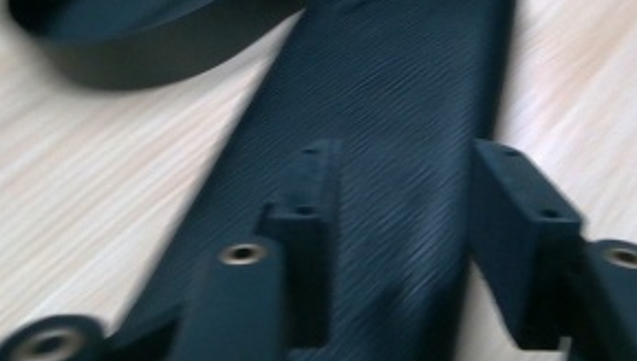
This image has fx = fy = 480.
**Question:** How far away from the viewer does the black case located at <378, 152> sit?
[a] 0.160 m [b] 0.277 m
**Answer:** [a] 0.160 m

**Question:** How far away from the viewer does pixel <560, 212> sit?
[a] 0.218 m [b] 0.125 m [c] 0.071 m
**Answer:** [c] 0.071 m

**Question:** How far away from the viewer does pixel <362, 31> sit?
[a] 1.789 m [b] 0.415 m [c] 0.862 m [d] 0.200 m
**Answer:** [d] 0.200 m

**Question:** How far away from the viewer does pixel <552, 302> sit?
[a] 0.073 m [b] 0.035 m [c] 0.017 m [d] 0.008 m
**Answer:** [a] 0.073 m

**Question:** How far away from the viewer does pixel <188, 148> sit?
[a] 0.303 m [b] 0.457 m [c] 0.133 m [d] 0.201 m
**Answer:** [d] 0.201 m

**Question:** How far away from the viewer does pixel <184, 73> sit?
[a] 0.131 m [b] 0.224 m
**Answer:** [b] 0.224 m

